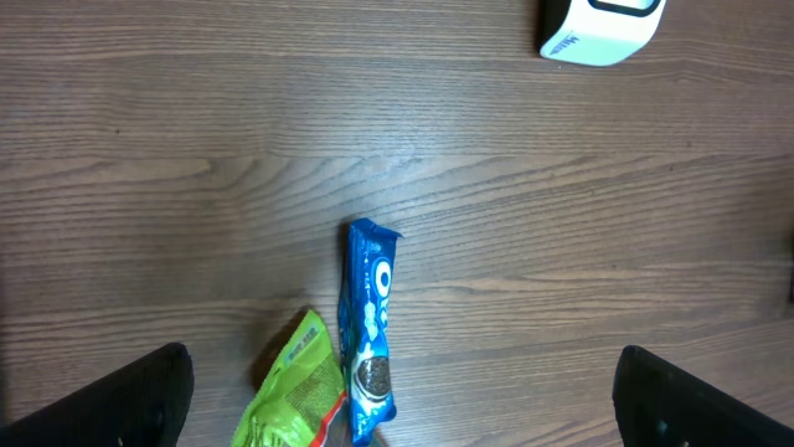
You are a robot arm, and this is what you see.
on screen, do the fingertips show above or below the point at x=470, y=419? Above.
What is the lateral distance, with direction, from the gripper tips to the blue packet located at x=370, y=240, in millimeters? Left by 23mm.
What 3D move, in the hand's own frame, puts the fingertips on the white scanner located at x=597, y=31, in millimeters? Right by 172mm, up by 70mm, forward by 314mm.
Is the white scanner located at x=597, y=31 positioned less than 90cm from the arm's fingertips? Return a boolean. True
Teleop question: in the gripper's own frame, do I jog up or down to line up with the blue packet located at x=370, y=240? Down.
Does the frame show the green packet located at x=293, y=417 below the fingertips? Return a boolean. True.
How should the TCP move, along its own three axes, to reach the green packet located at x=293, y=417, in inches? Left by 3.1in, down by 7.5in, forward by 5.3in.
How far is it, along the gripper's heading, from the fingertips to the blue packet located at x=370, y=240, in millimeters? 219mm.
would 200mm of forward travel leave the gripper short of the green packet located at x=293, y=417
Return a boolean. False
